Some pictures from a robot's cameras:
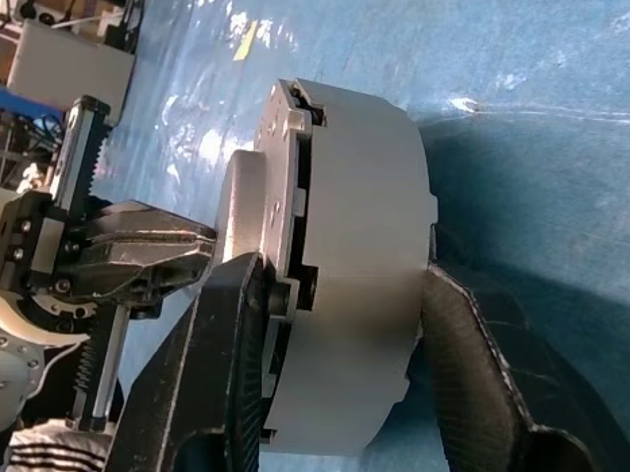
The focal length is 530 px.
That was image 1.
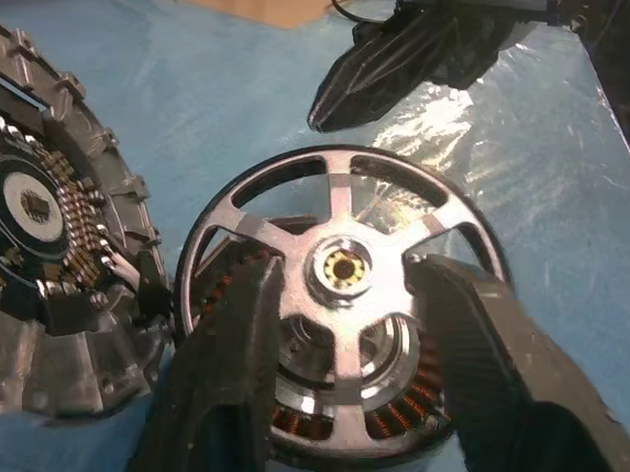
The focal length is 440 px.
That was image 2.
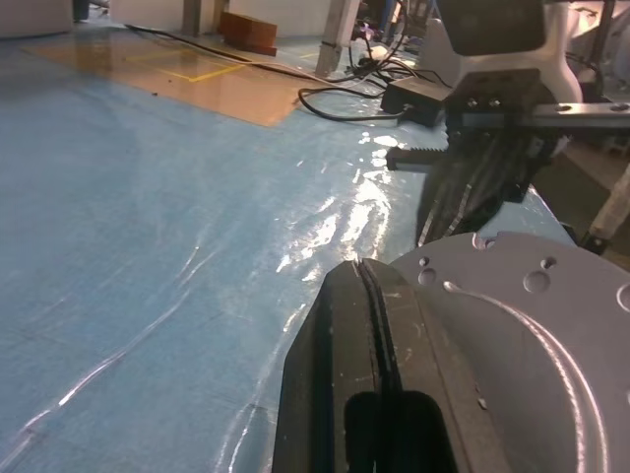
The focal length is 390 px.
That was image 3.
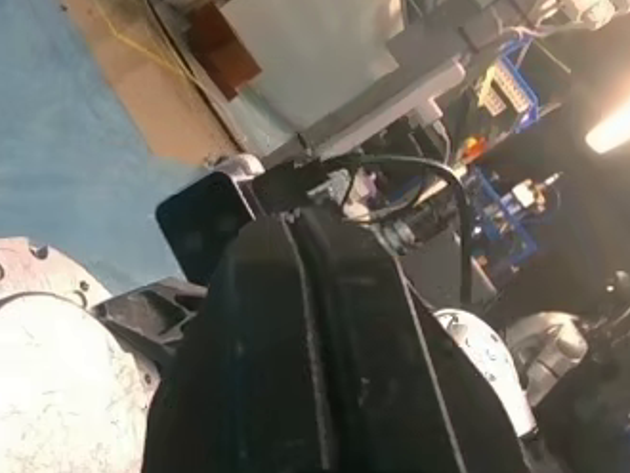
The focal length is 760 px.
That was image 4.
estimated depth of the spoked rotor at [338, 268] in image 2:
10.8 centimeters
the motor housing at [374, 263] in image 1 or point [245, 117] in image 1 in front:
The motor housing at [374, 263] in image 1
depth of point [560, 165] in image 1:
10.5 centimeters
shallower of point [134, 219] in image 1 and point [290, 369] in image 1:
Point [290, 369] in image 1
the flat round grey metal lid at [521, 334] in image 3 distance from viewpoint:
7.9 centimeters
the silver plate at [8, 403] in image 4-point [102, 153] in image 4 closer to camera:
The silver plate at [8, 403] in image 4
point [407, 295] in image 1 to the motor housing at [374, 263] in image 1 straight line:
0.8 centimeters
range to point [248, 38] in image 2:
41.5 centimeters
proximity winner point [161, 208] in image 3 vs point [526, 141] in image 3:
Point [526, 141] in image 3
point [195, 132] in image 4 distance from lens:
79.3 centimeters
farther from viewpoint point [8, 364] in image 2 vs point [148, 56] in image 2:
Point [148, 56] in image 2
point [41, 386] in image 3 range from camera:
14.0 centimeters
